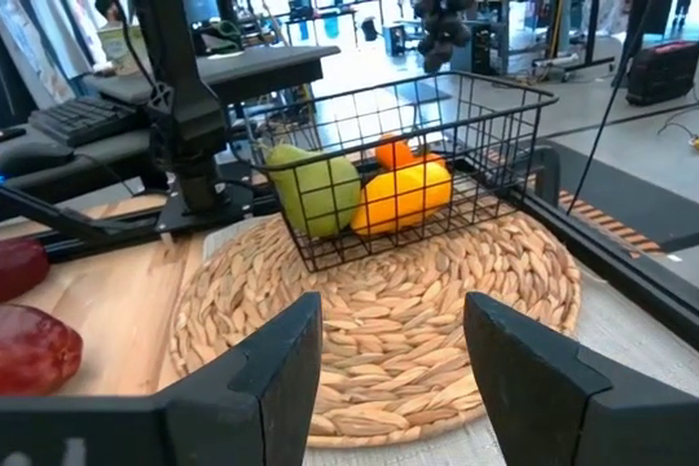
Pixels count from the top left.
Suppose I rotate this shot 90° clockwise to make it portrait. Will the pear sit lower or higher in the frame than the dark red fruit at (16, 348)?
lower
Is pulling the dark red fruit at (16, 348) to the right in the photo a way to move it away from the pear?
no
If the photo is trimmed a little at a time from the top, which of the pear or the dark red fruit at (16, 348) gets cut off first?
the pear
